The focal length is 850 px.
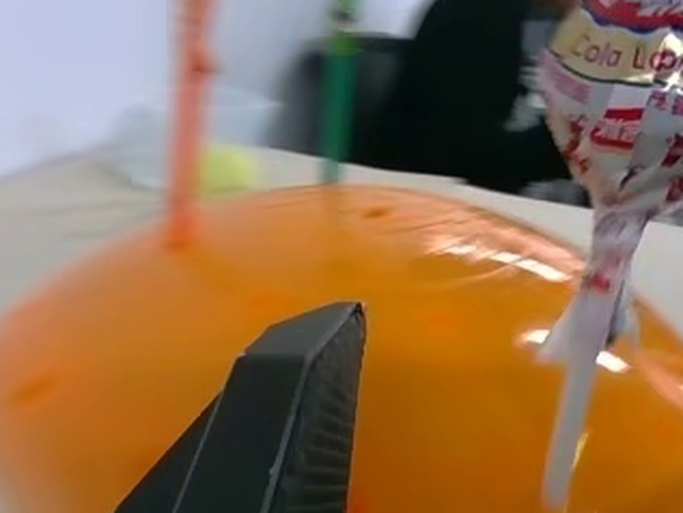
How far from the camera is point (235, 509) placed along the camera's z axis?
0.064 metres

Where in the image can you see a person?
[498, 42]

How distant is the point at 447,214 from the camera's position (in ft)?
0.670

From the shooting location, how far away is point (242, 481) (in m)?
0.066

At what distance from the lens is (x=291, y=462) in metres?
0.069

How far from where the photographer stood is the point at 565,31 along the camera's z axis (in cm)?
12.6

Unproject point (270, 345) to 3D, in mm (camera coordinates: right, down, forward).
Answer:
(-7, 9, 84)

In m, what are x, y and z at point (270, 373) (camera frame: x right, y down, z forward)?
(-0.006, 0.011, 0.078)

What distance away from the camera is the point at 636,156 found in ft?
0.378

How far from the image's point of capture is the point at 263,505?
0.210ft

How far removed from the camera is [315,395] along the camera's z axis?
7.8cm
